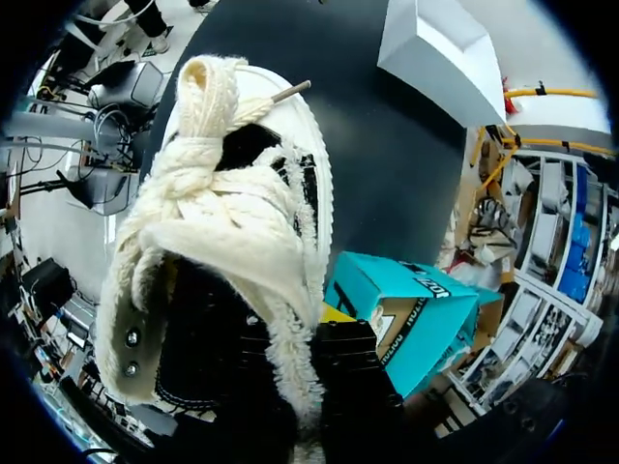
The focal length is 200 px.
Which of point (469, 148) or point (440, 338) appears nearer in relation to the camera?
point (440, 338)

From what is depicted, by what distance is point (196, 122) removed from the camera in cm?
6.2

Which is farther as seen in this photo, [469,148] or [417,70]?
[469,148]

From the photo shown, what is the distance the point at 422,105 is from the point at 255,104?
17.29 inches

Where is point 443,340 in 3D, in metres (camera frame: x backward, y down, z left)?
(-0.350, 0.260, -0.312)

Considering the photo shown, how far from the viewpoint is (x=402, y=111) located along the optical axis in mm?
339

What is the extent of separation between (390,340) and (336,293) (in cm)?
29.8

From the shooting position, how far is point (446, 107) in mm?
338

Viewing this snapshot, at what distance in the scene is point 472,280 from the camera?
4.208ft

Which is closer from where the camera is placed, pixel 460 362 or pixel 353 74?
pixel 353 74

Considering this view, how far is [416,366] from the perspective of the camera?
1.266 feet

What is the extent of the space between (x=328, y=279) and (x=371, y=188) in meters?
0.193

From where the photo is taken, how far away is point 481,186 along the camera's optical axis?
1368 millimetres

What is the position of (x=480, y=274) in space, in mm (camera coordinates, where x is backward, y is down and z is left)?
(-1301, 390, -1492)

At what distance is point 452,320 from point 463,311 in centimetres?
3.6

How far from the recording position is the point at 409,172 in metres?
0.374

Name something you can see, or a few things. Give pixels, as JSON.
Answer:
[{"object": "white box", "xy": [436, 52]}]

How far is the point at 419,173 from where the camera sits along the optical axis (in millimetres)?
379
